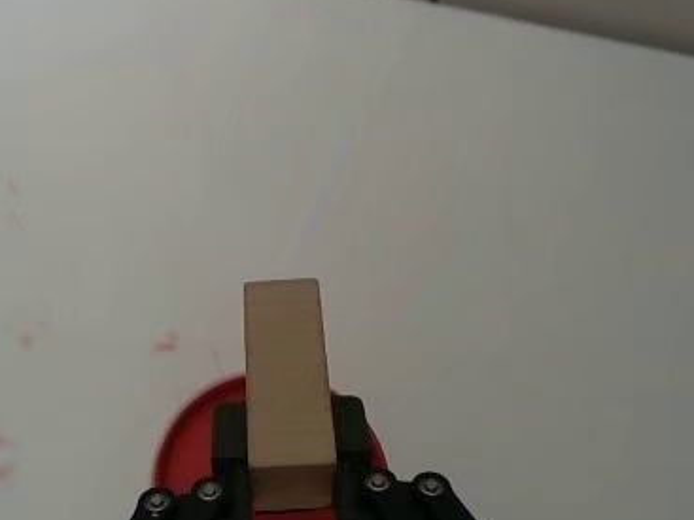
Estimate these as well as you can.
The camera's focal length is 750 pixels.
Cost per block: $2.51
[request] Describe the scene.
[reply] A black gripper holds a rectangular wooden block over a round red object. They are on or above a plain white surface with some faint red smudges on the left. A greyish-brown area shows beyond the surface's edge at the top right.
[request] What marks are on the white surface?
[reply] There are a few faint red smudges, mostly on the left side.
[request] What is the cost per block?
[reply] $2.51
[request] The small tan wooden block stamp seen at [290, 373] closer than the spot at [114, 388]? Format: JSON
[reply] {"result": true}
[request] Which is the far one, the spot at [250, 27] or the spot at [12, 127]? Format: JSON
[reply] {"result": "spot at [250, 27]"}
[request] need distance the small tan wooden block stamp seen at [290, 373] to the spot at [250, 27]
In m, please. No need to be exact. Format: JSON
[reply] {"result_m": 0.22}
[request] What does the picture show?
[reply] A black robotic gripper is holding a light wooden block above a round red object on a white surface.
